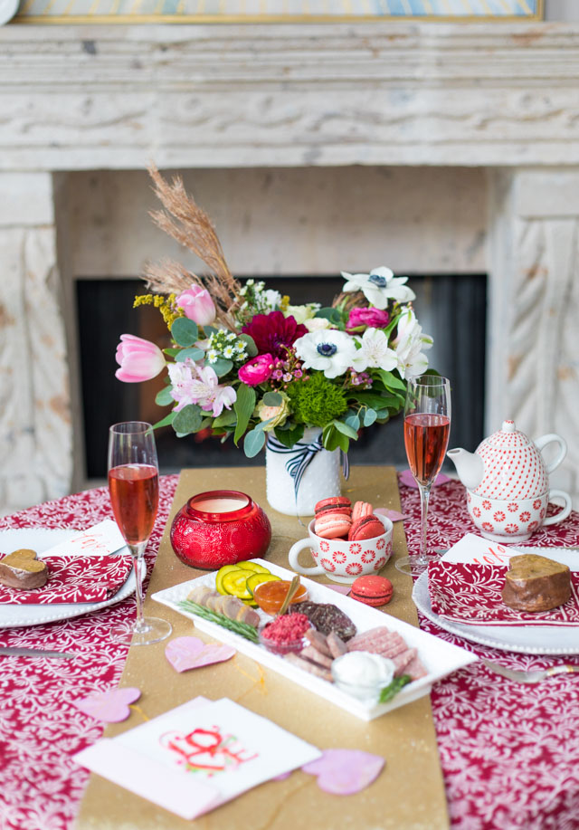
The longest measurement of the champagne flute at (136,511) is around 0.22 meters.
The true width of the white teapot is 0.14 meters.
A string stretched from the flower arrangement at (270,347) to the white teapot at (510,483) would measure 0.32 meters.
